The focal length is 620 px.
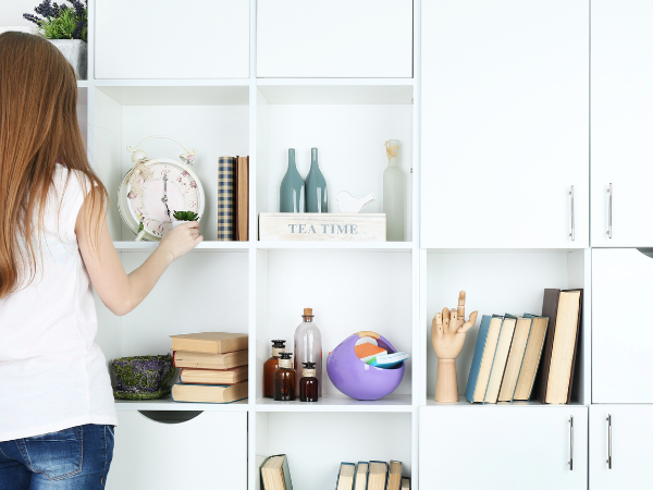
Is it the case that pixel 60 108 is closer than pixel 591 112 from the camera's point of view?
Yes

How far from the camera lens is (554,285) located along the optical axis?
6.65 feet

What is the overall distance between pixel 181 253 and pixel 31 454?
0.64 metres

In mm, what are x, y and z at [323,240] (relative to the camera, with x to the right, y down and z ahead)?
(-7, -15, 1837)

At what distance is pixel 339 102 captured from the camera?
2076mm

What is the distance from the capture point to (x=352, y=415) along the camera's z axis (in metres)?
2.09

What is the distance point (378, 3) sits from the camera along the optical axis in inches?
71.0

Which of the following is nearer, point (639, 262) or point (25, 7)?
point (639, 262)

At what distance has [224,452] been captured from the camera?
181 cm

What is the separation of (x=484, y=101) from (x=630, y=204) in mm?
504

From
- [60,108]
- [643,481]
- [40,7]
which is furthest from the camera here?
[40,7]

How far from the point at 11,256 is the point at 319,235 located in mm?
850

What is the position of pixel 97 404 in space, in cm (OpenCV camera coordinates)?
(-46, 32, 129)

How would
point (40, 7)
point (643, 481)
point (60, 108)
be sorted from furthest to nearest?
point (40, 7)
point (643, 481)
point (60, 108)

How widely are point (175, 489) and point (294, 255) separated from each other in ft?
2.62

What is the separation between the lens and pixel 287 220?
185cm

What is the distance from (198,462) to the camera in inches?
71.5

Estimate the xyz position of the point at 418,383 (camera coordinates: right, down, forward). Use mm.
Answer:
(266, 400, 1763)

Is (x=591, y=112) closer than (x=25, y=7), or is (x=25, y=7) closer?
(x=591, y=112)

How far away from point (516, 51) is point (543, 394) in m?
1.00

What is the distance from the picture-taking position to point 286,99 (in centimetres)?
204

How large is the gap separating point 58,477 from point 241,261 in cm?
98

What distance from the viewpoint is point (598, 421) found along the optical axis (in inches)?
66.4
